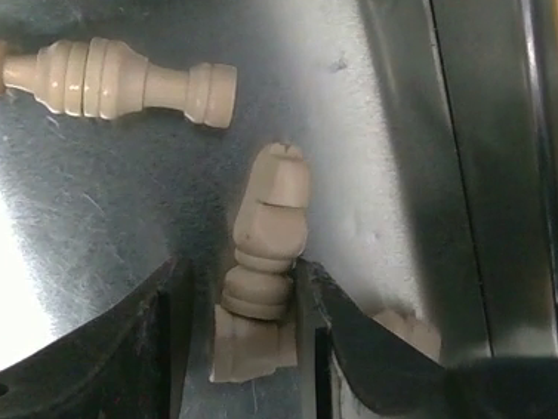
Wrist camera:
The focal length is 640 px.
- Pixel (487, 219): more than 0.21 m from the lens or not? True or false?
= False.
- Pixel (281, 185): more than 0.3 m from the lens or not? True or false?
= False.
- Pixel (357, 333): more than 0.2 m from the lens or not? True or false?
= False.
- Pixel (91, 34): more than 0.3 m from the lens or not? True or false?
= False.
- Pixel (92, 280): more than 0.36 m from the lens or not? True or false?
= False.
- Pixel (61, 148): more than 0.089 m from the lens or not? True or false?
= True.
